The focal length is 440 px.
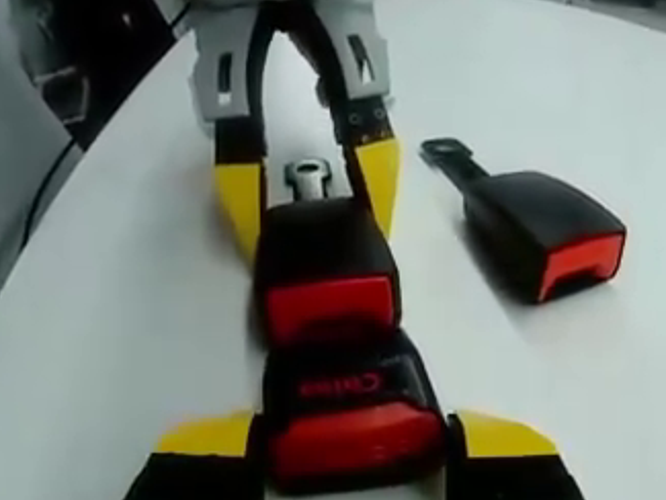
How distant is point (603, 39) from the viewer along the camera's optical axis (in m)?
0.558

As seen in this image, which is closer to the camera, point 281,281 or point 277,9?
point 281,281

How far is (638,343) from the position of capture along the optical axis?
148 millimetres

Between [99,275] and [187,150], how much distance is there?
15.6cm

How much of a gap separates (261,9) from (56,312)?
0.606 ft

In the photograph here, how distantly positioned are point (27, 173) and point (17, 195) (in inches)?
1.04

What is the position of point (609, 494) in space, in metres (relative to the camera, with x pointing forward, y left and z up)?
(0.102, -0.088, -0.080)

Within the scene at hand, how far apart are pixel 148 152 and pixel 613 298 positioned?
0.351 m

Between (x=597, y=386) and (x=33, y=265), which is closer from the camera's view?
(x=597, y=386)

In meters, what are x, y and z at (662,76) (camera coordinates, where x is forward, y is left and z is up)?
(0.405, -0.425, 0.218)

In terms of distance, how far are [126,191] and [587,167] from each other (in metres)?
0.325

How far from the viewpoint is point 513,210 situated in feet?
0.573

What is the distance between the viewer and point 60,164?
33.2cm

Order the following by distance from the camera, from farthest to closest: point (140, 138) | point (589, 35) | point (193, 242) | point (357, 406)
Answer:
point (589, 35)
point (140, 138)
point (193, 242)
point (357, 406)

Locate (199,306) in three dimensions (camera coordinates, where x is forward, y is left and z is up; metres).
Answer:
(0.190, 0.061, -0.026)

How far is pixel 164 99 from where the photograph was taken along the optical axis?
475 mm

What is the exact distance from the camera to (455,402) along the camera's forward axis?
14.0 cm

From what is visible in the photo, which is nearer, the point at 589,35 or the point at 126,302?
the point at 126,302

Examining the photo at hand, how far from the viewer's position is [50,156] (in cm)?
32.1

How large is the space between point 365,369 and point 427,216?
130mm

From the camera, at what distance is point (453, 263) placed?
0.199 metres

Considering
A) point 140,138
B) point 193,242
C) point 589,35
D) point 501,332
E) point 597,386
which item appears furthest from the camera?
point 589,35

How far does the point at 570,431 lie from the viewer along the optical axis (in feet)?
0.407
